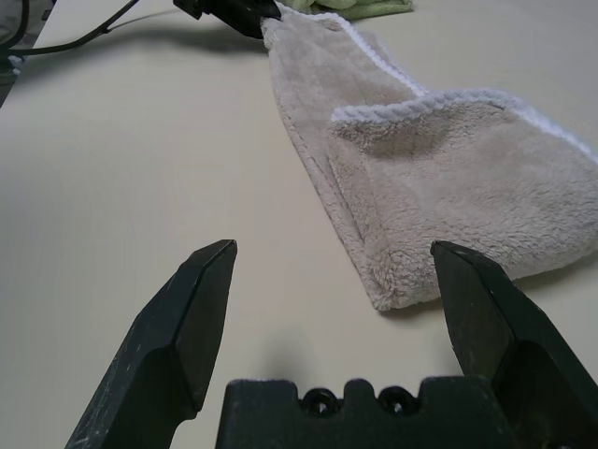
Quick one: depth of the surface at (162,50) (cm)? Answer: I'd say 36.8 cm.
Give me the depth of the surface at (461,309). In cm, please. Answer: Somewhere near 9.9 cm.
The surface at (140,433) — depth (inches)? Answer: Depth: 2.7 in.
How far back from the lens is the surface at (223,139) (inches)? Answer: 10.2 in.
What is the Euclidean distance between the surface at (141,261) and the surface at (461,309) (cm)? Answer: I'd say 14.9 cm.
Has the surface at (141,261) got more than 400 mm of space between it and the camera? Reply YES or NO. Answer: NO
